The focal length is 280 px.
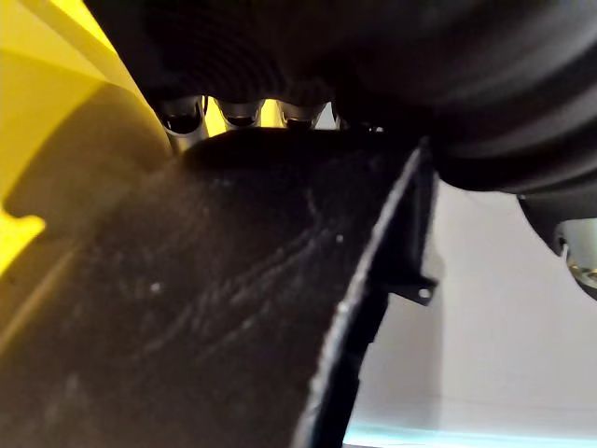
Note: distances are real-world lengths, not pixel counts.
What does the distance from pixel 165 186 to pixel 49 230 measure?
0.081 m

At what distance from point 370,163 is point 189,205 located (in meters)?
0.047

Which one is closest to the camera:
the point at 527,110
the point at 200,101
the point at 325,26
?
the point at 325,26

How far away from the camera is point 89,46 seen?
0.139 metres

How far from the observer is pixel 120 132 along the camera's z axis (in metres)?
0.139

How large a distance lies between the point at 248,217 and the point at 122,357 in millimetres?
36

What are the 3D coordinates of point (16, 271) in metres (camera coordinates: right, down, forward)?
(-0.170, 0.022, 0.166)

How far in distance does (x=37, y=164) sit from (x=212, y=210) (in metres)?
0.113

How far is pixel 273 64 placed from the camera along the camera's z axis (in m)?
0.061

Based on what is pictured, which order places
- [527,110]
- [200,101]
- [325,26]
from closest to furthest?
1. [325,26]
2. [527,110]
3. [200,101]

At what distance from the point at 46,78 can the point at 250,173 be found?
13.8cm

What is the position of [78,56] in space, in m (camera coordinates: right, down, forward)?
(-0.112, -0.088, 0.138)

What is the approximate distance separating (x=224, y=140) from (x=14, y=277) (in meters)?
0.173

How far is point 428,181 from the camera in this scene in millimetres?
69

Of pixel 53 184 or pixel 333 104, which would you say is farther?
pixel 53 184

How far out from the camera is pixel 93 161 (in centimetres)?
13.2

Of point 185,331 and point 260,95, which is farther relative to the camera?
point 260,95

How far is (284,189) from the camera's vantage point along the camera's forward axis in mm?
66

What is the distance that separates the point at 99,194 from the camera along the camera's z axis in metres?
0.129

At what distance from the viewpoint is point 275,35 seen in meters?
0.054

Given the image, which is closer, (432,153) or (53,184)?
(432,153)

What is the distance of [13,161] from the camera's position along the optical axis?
12.2 cm

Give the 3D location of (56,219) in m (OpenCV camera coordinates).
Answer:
(-0.109, -0.006, 0.124)
